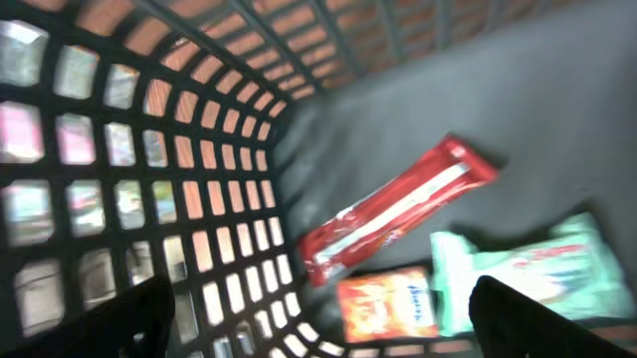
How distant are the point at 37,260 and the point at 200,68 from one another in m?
0.138

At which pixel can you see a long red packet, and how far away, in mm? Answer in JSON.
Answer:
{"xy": [392, 208], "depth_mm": 259}

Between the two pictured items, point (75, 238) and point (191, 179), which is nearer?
point (75, 238)

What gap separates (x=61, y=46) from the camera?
0.150 meters

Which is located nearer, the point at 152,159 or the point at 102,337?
the point at 102,337

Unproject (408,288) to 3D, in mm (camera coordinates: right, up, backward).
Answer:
(69, -86, -254)

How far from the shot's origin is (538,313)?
69 mm

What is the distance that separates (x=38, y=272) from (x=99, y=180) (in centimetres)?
5.0

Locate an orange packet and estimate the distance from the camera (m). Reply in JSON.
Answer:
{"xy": [386, 304], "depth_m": 0.257}

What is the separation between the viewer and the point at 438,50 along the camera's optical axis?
0.268m

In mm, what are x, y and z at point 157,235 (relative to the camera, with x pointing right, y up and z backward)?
(-95, -32, -187)

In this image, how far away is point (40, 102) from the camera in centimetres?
14.7

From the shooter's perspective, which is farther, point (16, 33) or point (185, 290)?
point (185, 290)

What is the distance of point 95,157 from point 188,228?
6.8 cm

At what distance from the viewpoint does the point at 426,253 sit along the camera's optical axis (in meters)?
0.276

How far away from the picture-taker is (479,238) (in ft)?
0.859

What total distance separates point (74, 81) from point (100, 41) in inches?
0.94

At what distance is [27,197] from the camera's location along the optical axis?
0.136 meters

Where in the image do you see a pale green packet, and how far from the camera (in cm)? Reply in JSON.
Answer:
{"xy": [527, 268], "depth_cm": 22.1}

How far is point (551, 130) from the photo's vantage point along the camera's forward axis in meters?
0.250
